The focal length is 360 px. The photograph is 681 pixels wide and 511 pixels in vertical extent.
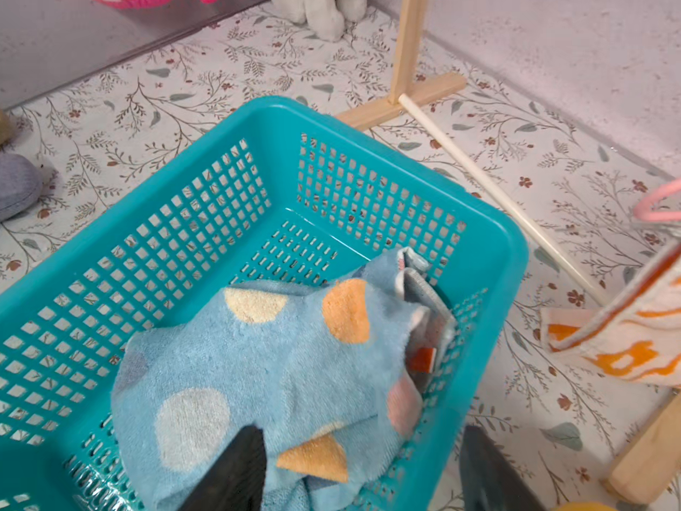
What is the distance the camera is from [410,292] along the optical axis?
1.025 ft

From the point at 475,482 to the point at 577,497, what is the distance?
0.273m

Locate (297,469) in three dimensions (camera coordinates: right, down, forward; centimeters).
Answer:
(-2.5, 12.0, 22.4)

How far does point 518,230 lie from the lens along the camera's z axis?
0.261m

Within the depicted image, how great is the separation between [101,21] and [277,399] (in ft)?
1.992

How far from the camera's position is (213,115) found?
469 mm

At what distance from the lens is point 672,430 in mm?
283

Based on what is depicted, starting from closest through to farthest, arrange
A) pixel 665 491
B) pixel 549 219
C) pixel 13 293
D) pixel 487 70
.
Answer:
pixel 13 293
pixel 665 491
pixel 549 219
pixel 487 70

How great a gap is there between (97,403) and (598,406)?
41.2 centimetres

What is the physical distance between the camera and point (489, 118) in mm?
481

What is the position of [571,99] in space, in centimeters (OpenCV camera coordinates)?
(34.5, -21.7, 50.9)

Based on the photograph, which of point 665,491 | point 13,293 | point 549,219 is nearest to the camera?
point 13,293

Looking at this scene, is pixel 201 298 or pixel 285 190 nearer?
pixel 201 298

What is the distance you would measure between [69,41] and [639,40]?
0.775 m

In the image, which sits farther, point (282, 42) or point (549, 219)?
point (282, 42)

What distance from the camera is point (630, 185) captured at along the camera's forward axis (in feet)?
1.399

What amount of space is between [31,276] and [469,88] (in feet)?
1.739

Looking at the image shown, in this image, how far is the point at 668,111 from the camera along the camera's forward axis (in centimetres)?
43.7

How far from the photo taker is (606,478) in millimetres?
271

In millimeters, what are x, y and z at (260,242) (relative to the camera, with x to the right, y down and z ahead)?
(-80, -13, 374)

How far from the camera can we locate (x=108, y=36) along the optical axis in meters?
0.567

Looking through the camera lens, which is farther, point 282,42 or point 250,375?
point 282,42

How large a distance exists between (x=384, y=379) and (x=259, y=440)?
0.125 m
